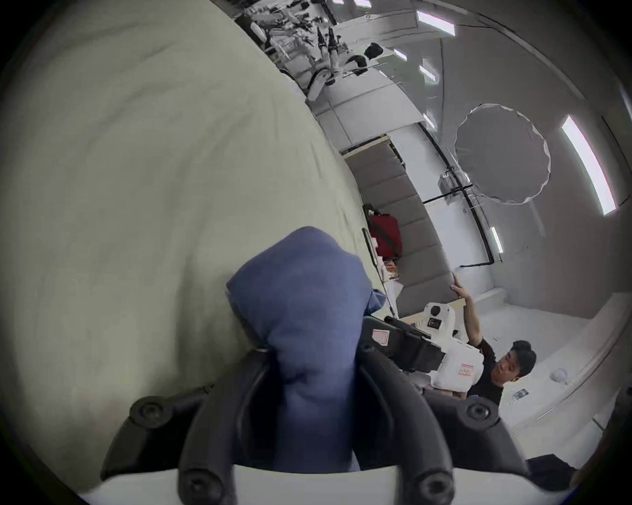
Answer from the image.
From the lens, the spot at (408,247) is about 975 millimetres away.
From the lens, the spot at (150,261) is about 63 millimetres away.
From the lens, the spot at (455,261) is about 5627 millimetres away.
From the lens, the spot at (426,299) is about 892 millimetres away.
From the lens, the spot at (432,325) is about 221 millimetres away.
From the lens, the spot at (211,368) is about 71 millimetres away.
